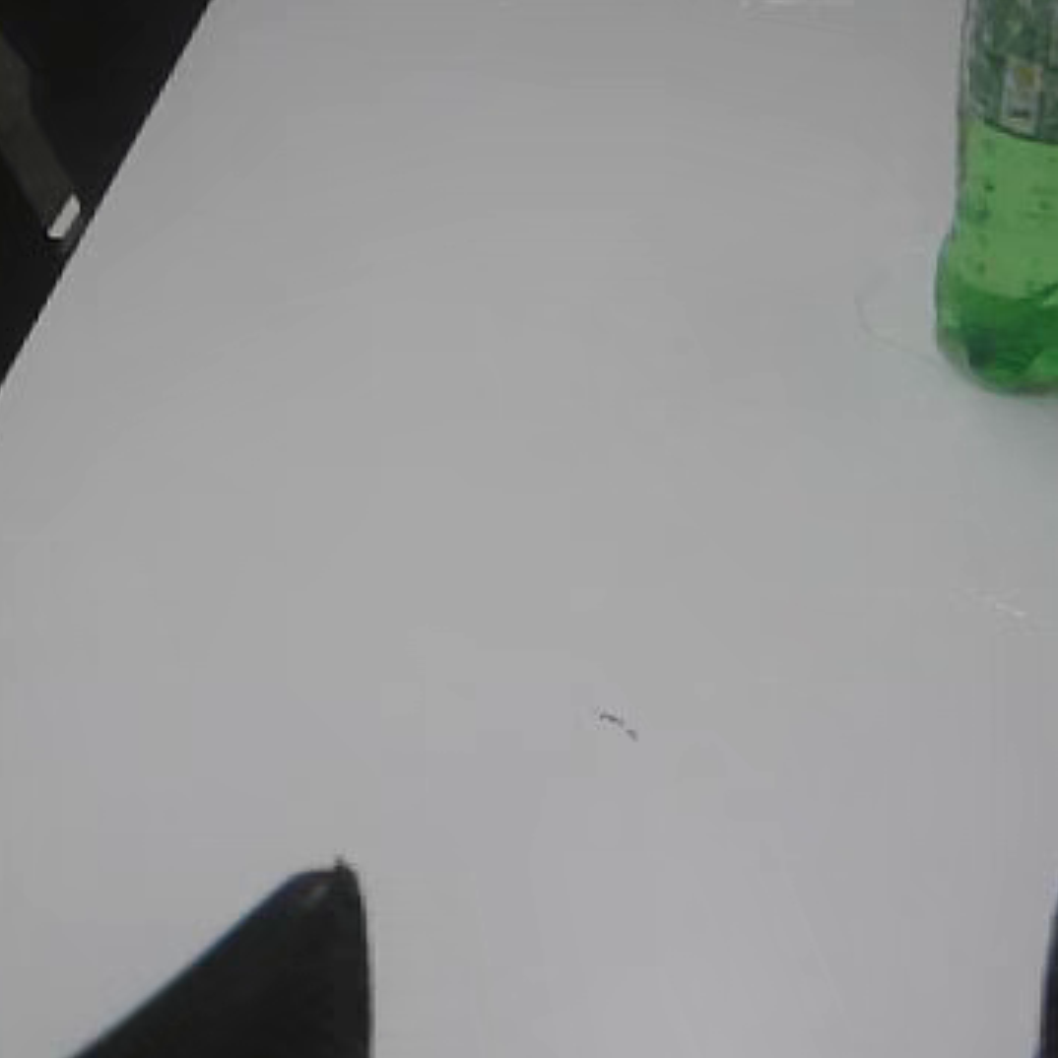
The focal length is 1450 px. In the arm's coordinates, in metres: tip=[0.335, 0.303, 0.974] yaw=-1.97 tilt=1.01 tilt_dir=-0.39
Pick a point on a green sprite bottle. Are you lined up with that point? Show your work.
Green sprite bottle: at (1053, 178)
Spot straight below the gripper: below the picture
Offset right in the picture ≈ 0.099 m
Offset up in the picture ≈ 0.290 m
Picture right, in the arm's axes = (cos(yaw), sin(yaw)) = (cos(-1.97), sin(-1.97)) = (-0.389, -0.921)
Picture up, in the arm's axes = (-sin(yaw), cos(yaw)) = (0.921, -0.389)
Move = offset right · picture right + offset up · picture up = 0.099 · (-0.389, -0.921) + 0.290 · (0.921, -0.389) = (0.229, -0.204) m
Goal = tip + move = (0.335, 0.303) + (0.229, -0.204) = (0.564, 0.099) m
Distance to move = √(0.229² + (-0.204)²) = 0.307 m
Lined up (within 0.02 m)? 0.307 ≥ 0.02, so no
